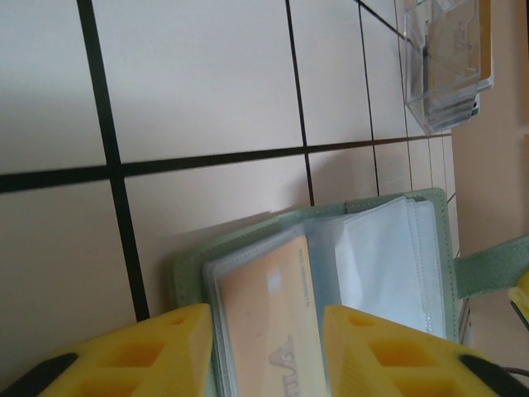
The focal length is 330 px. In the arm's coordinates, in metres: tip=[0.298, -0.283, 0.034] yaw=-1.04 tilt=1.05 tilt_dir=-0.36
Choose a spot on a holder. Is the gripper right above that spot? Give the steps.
Holder: at (192, 277)
Going straight down, the gripper lands at: (229, 312)
Gap right in the image ≈ -0.010 m
Gap up in the image ≈ 0.011 m
Image right, in the arm's axes = (cos(yaw), sin(yaw)) = (cos(-1.04), sin(-1.04)) = (0.506, -0.862)
Image up, in the arm's axes = (-sin(yaw), cos(yaw)) = (0.862, 0.506)
Move = gap right * image right + gap up * image up = -0.010 * (0.506, -0.862) + 0.011 * (0.862, 0.506) = (0.004, 0.014) m
Goal = tip + move = (0.298, -0.283) + (0.004, 0.014) = (0.302, -0.269) m
Distance to move = sqrt(0.004^2 + 0.014^2) = 0.015 m
Lined up (within 0.02 m)? 0.015 < 0.02, so yes
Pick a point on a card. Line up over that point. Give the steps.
Card: at (264, 322)
Going straight down, the gripper lands at: (229, 312)
Gap right in the image ≈ 0.017 m
Gap up in the image ≈ -0.007 m
Image right, in the arm's axes = (cos(yaw), sin(yaw)) = (cos(-1.04), sin(-1.04)) = (0.506, -0.862)
Image up, in the arm's axes = (-sin(yaw), cos(yaw)) = (0.862, 0.506)
Move = gap right * image right + gap up * image up = 0.017 * (0.506, -0.862) + (-0.007) * (0.862, 0.506) = (0.003, -0.018) m
Goal = tip + move = (0.298, -0.283) + (0.003, -0.018) = (0.301, -0.301) m
Distance to move = sqrt(0.003^2 + (-0.018)^2) = 0.018 m
Already lined up (within 0.02 m)? 0.018 < 0.02, so yes
